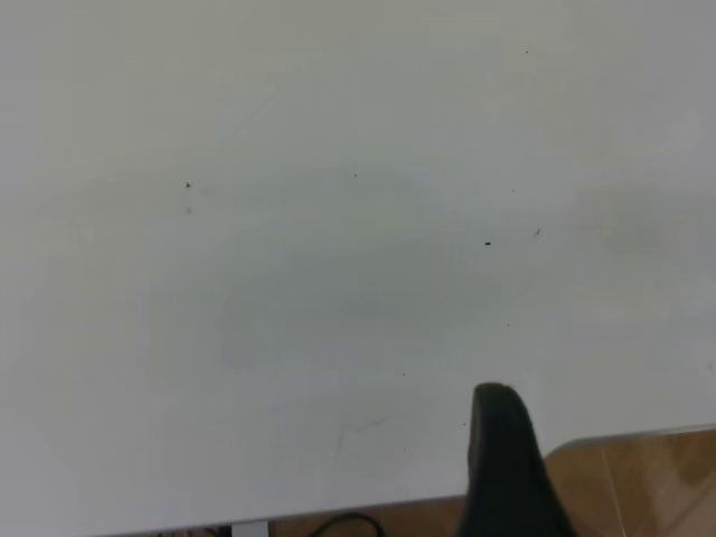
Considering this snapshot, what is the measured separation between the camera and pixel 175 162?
48.9cm

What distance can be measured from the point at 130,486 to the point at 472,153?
1.021ft

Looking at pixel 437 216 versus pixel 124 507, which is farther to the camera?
pixel 437 216

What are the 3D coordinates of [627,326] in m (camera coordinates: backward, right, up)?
(-0.437, 0.165, -0.031)

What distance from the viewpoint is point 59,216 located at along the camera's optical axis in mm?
473

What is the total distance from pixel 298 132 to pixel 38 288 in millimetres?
204

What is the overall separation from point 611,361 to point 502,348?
0.067 m

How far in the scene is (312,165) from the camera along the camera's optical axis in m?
0.486

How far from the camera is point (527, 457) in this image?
99mm

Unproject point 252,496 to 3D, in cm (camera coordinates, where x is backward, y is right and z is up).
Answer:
(-40.1, -6.6, -12.8)

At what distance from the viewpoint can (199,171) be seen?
0.486m

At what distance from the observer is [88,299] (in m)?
0.449

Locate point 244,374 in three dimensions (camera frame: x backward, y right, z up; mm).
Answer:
(-429, -76, -61)

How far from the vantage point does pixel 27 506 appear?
40.1 centimetres

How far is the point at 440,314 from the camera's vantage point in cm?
44.1

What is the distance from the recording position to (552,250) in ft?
1.502

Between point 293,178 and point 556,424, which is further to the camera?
point 293,178

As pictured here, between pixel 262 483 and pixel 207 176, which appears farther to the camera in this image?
pixel 207 176

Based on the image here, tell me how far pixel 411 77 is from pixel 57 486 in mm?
363

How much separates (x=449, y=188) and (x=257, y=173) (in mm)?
135

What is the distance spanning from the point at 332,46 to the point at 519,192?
0.605 feet
